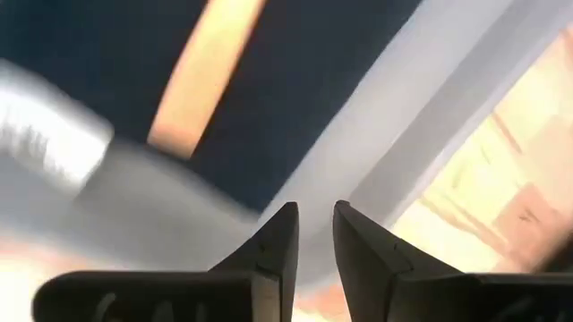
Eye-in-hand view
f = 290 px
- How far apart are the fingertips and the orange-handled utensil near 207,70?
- My estimate: 6.7 centimeters.
